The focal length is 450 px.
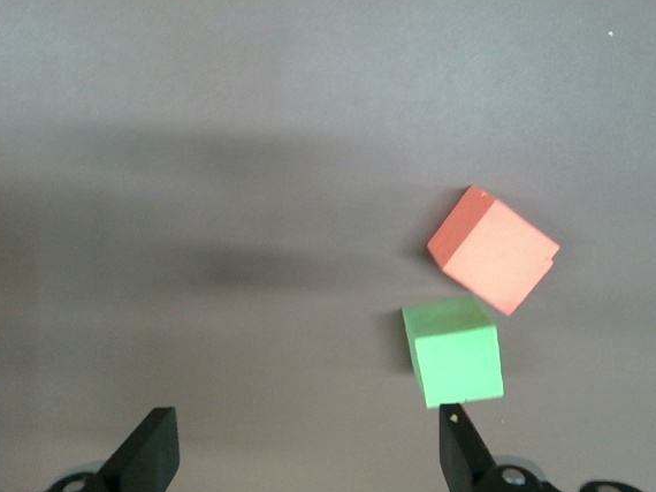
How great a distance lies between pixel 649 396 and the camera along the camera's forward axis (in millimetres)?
387

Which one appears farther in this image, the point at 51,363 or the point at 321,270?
the point at 51,363

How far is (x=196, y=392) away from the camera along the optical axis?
0.403 m

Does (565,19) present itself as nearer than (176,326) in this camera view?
Yes

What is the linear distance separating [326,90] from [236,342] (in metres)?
0.221

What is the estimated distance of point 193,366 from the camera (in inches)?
15.57

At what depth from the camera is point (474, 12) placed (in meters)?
0.305

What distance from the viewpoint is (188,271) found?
37.0 cm

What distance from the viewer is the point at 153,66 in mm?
325

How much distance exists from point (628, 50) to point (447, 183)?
15.5 cm

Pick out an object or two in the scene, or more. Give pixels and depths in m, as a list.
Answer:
- orange block (494, 250): 0.295 m
- green cube (454, 352): 0.317 m

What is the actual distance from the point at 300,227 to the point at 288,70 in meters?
0.117

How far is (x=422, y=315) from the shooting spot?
350 millimetres

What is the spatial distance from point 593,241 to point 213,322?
319 millimetres

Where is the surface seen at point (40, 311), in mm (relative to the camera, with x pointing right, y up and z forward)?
(-247, -57, 386)

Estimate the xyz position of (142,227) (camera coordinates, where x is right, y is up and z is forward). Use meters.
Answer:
(-0.149, 0.015, 0.360)

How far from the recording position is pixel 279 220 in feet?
1.161

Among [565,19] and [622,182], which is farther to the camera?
[622,182]
